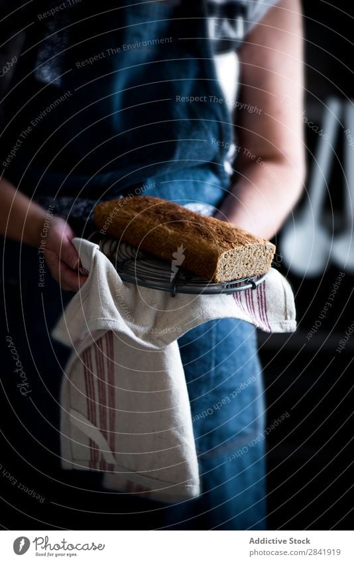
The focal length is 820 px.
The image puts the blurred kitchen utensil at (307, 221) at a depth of five feet.
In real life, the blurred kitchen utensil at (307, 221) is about one foot long.
